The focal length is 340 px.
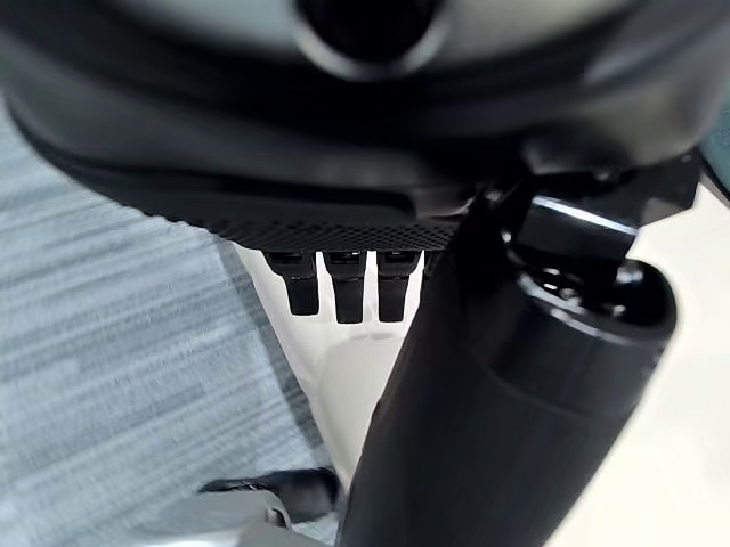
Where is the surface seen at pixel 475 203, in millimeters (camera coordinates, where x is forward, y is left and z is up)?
(66, -18, 16)

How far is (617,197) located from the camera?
5.8 cm

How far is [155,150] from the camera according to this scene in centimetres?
5.4

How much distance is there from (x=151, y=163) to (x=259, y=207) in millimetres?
18

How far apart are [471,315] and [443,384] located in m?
0.02

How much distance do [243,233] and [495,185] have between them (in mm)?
56

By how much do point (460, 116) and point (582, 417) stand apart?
0.179ft

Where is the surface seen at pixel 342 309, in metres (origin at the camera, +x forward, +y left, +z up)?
(0.175, 0.020, -0.012)

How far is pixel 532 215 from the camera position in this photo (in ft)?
0.19

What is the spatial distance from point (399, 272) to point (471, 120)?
0.296 ft

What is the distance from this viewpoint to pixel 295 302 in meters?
0.17

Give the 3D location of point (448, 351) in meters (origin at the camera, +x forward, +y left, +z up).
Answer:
(0.071, -0.014, -0.013)

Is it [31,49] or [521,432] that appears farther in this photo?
[521,432]

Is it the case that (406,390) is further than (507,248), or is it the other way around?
(406,390)

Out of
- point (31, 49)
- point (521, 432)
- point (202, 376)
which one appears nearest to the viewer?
point (31, 49)

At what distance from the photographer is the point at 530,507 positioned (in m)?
0.07

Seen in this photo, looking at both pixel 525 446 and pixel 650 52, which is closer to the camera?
pixel 650 52

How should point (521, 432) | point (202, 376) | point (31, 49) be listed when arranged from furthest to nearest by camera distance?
point (202, 376) → point (521, 432) → point (31, 49)

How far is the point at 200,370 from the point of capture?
0.62 meters

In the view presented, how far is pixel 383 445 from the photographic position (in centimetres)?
9.3

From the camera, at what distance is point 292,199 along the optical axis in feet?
0.21

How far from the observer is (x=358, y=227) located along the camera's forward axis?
7.9 cm

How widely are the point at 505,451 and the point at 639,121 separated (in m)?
0.06
